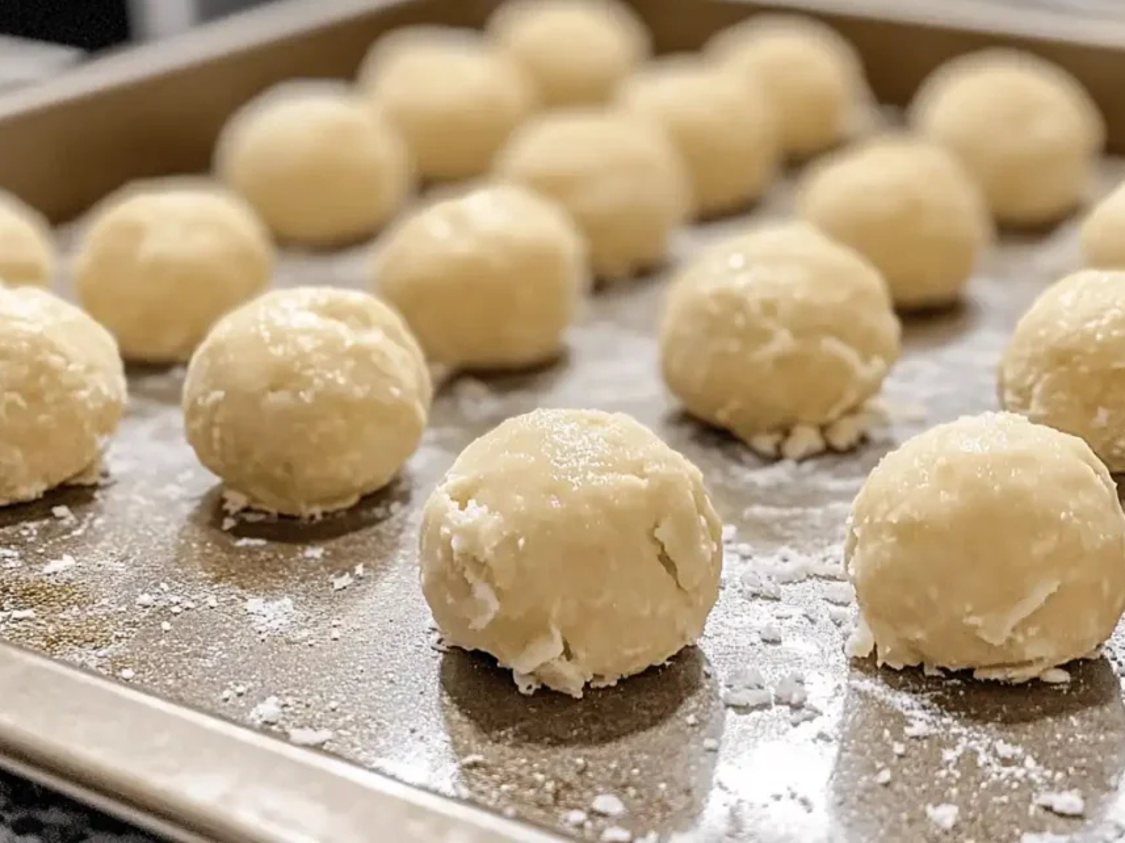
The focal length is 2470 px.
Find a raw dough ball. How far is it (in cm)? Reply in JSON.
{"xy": [573, 550], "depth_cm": 29.3}
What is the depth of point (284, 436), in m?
0.331
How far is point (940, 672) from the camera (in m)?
0.298
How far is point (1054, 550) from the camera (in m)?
0.293
